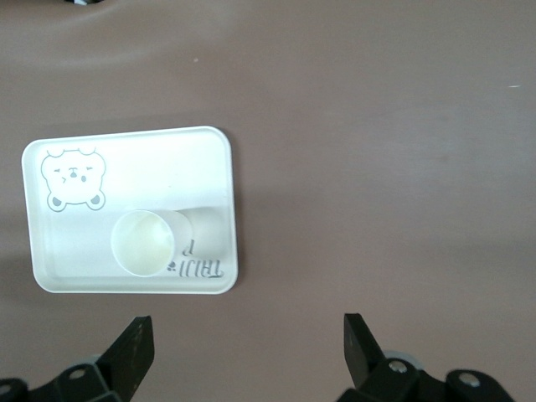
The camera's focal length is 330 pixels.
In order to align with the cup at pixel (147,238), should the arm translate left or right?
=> left
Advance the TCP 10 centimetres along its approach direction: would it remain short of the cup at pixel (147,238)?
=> yes
